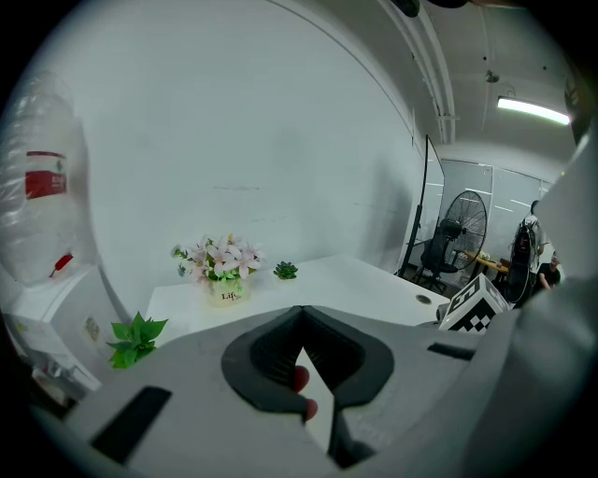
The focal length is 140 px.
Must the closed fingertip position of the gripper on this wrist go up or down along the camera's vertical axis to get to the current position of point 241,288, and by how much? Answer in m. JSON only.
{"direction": "down", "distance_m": 0.083}

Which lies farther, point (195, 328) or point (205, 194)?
point (205, 194)

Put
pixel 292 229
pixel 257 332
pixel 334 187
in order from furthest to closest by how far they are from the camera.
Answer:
pixel 334 187 > pixel 292 229 > pixel 257 332

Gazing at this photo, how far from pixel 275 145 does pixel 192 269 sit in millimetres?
506

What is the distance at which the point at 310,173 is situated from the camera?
0.617 metres

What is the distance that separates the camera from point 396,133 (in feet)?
3.586

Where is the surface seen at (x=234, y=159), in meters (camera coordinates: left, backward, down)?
(0.225, -0.421, -0.271)

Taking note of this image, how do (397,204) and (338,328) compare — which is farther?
(397,204)

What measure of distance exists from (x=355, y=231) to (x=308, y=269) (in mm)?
536

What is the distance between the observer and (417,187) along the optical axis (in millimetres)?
1910

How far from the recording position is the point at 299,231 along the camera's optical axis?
26.03 inches

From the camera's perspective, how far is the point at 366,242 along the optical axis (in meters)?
1.112

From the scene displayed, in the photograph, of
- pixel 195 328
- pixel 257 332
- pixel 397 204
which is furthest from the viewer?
pixel 397 204

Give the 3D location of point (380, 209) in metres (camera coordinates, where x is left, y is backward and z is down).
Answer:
(-0.709, -1.145, -0.255)

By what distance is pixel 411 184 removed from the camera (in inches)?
64.88

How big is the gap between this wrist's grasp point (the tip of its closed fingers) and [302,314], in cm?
1.4

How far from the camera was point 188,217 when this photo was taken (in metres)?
0.381

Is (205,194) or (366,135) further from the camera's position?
(366,135)

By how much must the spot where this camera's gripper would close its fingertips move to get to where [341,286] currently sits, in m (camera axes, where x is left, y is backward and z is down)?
(-0.142, -0.384, 0.124)

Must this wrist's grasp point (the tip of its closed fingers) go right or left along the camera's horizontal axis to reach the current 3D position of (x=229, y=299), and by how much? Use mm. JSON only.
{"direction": "left", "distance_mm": 193}

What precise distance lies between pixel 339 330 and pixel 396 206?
5.765 feet

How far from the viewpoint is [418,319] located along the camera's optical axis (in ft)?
1.064

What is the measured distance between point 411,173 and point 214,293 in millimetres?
2406

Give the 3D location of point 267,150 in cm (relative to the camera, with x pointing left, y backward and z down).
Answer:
(12.6, -47.7, -33.2)

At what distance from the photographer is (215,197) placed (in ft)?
1.371

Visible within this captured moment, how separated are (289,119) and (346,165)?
412 mm

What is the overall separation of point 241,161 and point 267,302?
0.468 meters
